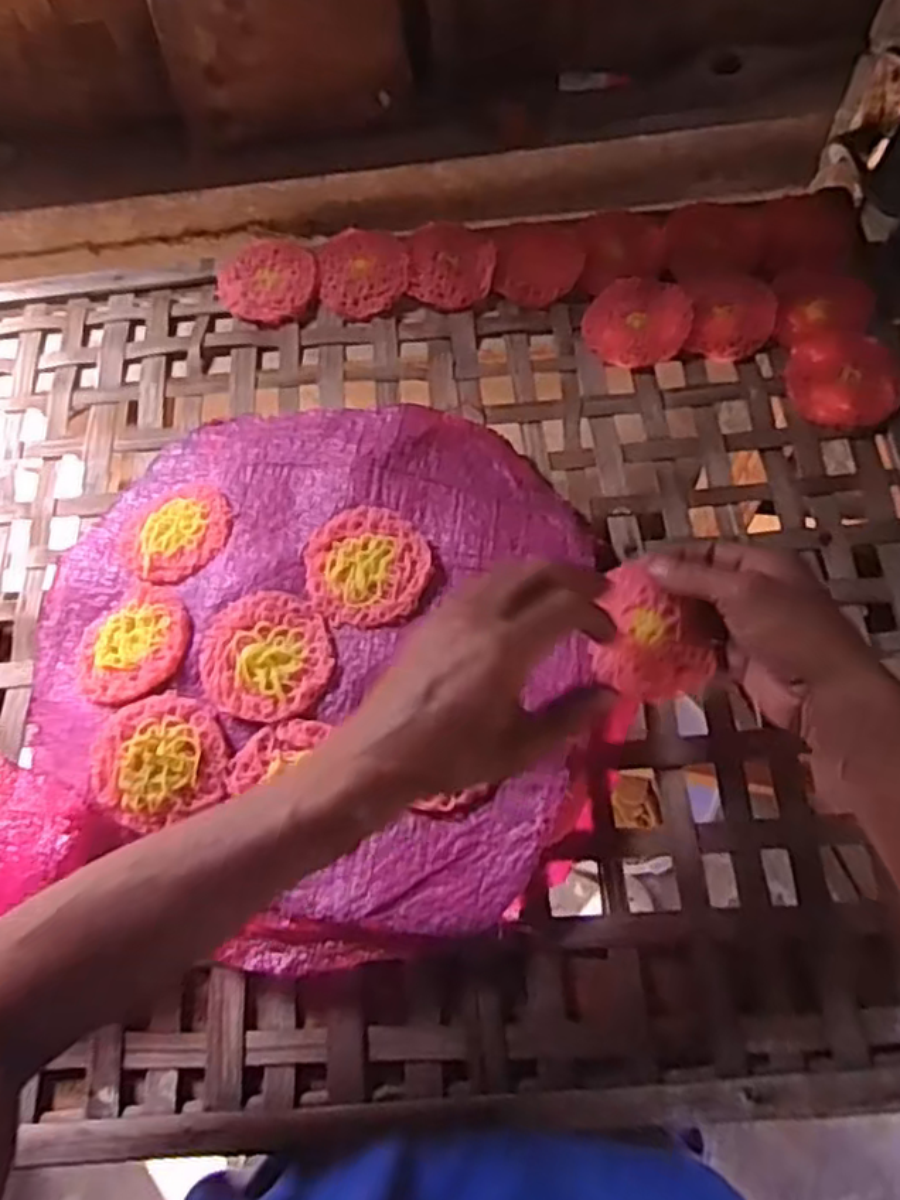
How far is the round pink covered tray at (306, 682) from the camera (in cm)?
54.9
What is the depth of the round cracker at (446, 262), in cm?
68.9
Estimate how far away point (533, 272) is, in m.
0.678
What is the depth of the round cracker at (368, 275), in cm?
68.8
